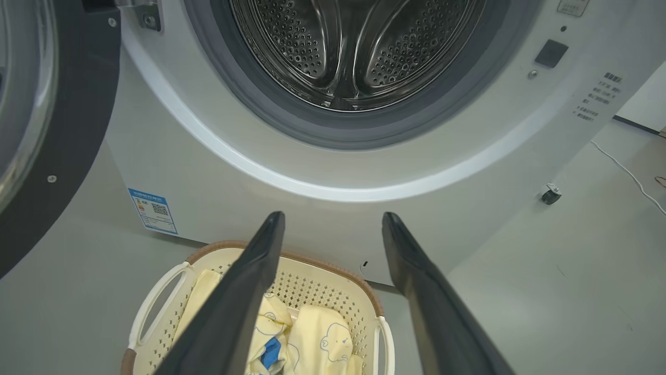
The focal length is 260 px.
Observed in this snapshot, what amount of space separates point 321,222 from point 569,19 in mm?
365

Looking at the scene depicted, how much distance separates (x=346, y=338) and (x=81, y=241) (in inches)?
20.34

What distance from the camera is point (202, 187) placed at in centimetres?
39.1

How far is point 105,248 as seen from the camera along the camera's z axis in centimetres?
47.2

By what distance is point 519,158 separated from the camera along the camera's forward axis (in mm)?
294

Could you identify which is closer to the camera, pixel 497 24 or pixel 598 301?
pixel 497 24

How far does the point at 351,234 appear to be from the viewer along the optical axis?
42.2cm

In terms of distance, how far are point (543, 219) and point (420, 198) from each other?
0.800 meters

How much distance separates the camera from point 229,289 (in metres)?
0.076

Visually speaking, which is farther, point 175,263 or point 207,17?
point 175,263

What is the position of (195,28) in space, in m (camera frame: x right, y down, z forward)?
(-0.139, -0.157, 0.260)

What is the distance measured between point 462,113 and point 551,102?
0.276 feet

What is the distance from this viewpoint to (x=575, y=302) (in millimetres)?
623

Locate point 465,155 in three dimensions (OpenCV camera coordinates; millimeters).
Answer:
(167, -31, 316)

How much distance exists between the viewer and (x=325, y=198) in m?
0.375

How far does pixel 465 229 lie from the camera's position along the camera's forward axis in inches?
15.06

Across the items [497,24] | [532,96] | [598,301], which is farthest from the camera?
[598,301]

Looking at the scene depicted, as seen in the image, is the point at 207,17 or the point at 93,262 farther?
the point at 93,262

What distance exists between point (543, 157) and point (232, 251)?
0.426 metres

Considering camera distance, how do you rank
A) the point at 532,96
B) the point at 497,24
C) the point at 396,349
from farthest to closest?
the point at 396,349
the point at 532,96
the point at 497,24

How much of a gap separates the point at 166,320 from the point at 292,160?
0.262m

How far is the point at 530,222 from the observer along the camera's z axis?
83.2 cm

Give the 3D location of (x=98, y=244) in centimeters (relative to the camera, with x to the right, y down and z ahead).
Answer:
(-44.2, 12.1, 47.4)
